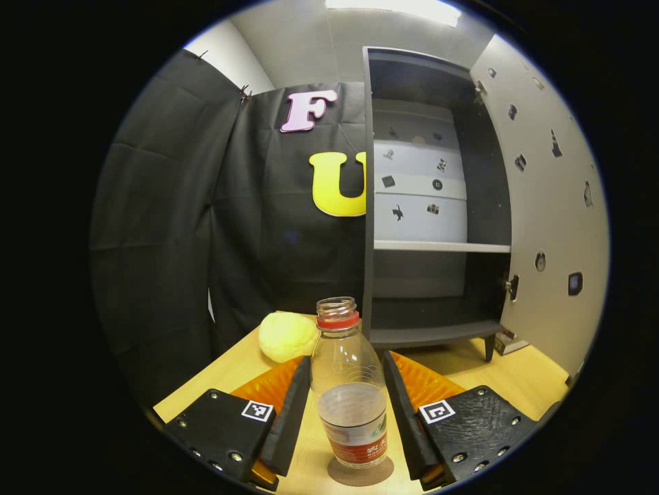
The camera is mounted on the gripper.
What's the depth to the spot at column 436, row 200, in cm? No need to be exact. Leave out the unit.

65

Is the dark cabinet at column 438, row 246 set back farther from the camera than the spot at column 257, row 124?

No

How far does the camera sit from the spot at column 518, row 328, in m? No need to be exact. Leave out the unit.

0.30

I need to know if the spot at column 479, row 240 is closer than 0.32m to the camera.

No

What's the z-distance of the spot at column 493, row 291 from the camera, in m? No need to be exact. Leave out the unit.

0.46

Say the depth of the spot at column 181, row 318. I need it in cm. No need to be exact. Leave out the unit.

88

